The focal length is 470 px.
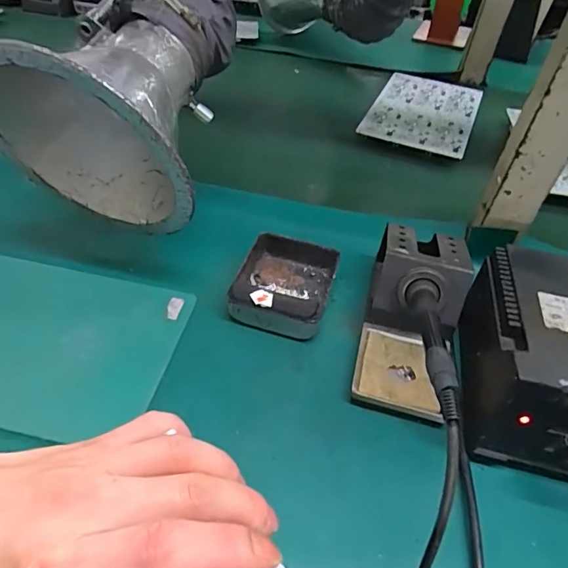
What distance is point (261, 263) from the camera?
43.9 cm

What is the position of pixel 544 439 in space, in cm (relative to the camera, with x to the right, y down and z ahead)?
(16.3, 9.7, 29.3)

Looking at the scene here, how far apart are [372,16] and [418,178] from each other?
0.927 ft

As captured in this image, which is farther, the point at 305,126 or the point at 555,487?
the point at 305,126

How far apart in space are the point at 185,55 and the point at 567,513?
42.6 cm

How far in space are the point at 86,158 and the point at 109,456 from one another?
11.70 inches

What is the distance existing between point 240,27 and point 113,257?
565 millimetres

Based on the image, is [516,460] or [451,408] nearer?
[451,408]

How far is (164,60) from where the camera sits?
1.198ft

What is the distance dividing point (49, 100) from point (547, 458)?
45.4 centimetres

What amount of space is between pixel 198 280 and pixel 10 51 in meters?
0.212

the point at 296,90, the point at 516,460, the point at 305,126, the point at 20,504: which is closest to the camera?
the point at 20,504

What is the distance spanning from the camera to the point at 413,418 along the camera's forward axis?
331mm

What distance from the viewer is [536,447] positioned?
0.299 m

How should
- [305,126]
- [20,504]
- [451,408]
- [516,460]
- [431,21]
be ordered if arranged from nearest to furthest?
[20,504] < [451,408] < [516,460] < [305,126] < [431,21]

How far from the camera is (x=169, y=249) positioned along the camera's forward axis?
0.438 metres

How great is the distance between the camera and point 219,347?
37.6 centimetres

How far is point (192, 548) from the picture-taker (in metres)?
0.158

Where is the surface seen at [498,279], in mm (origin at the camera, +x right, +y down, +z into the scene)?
(156, -3, 339)

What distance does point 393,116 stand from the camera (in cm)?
62.3

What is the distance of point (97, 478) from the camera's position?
0.185m

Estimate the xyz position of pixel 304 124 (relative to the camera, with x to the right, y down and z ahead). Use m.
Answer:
(0.028, -0.220, 0.641)

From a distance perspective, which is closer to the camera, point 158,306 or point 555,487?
point 555,487
